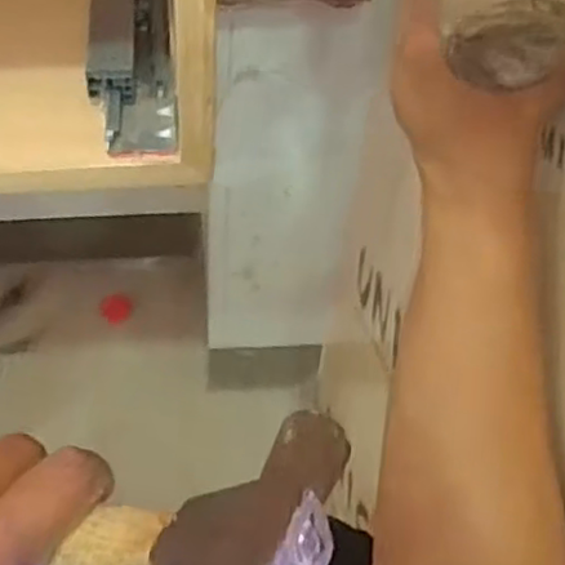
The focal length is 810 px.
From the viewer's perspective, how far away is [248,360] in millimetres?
1036

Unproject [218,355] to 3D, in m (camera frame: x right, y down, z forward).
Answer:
(-0.084, 0.091, 1.035)

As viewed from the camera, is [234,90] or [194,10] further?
[234,90]

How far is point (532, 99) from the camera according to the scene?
1.048ft

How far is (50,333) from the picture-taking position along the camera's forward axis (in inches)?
44.83

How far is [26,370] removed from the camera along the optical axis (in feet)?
3.615

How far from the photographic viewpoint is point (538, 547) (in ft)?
1.170

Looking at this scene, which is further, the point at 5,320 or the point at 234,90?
the point at 5,320

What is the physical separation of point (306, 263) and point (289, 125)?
0.629ft

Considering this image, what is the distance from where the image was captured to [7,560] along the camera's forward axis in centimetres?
25.9

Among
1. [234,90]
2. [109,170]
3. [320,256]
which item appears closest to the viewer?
[109,170]

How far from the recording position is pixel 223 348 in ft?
3.335

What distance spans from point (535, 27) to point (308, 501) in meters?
0.161

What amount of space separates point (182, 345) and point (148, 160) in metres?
0.703

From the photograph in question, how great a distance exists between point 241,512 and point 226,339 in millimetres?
740

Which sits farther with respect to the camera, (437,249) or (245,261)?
(245,261)

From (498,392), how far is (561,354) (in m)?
0.049

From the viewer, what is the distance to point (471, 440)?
1.186 feet

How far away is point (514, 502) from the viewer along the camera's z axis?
0.358 meters

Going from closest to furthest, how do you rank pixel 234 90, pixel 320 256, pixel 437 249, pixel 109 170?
pixel 437 249 < pixel 109 170 < pixel 234 90 < pixel 320 256

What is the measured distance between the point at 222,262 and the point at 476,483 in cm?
56.5

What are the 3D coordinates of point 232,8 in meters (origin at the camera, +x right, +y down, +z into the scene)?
(-0.040, -0.215, 0.624)

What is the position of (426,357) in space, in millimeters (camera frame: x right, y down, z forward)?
(61, 32, 368)
